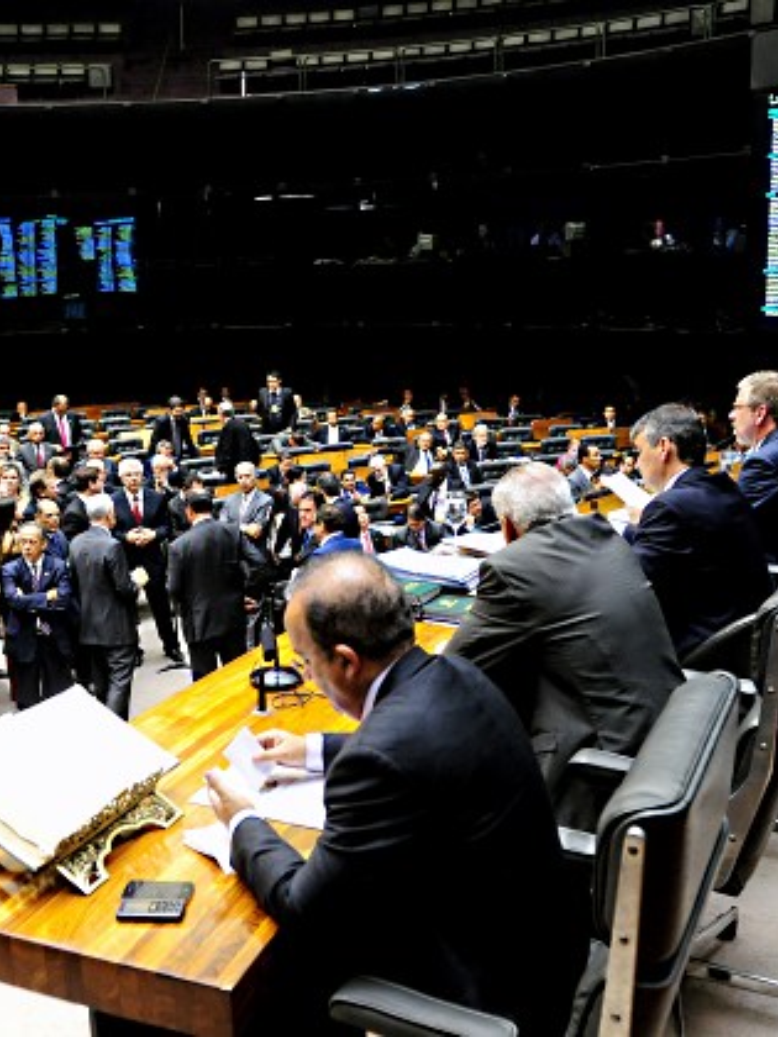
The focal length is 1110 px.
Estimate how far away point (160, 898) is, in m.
1.960
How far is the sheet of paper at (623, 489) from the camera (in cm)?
391.6
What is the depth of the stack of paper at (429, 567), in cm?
401.2
